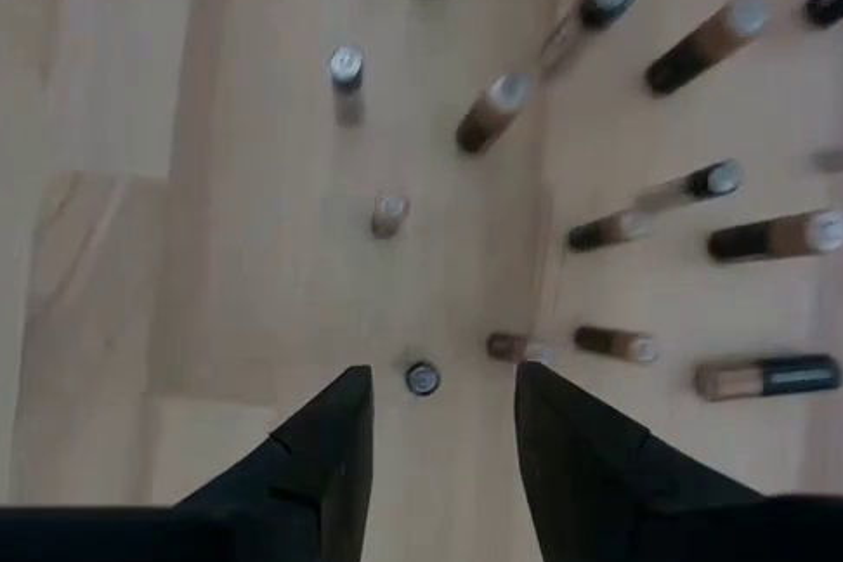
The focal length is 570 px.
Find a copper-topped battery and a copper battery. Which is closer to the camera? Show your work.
Copper-topped battery: at (784, 375), depth ~ 20.1 cm
Copper battery: at (812, 233), depth ~ 16.6 cm
Depths: 16.6 < 20.1
Closer to the camera: copper battery
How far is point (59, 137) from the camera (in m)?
0.202
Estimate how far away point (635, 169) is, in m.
0.213
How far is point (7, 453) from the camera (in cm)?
19.9
